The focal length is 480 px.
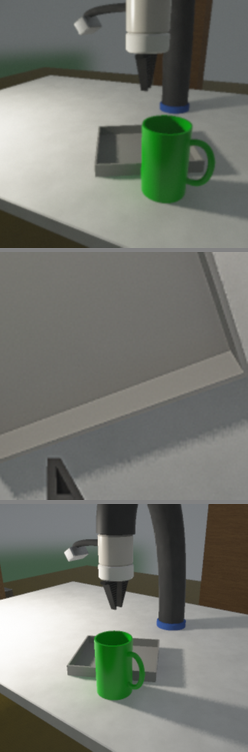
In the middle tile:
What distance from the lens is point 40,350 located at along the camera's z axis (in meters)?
0.27

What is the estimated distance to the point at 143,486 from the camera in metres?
0.36

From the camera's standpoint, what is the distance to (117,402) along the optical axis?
0.958 ft

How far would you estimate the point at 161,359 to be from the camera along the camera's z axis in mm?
289

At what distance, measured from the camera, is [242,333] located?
289mm

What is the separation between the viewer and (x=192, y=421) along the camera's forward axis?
12.84 inches
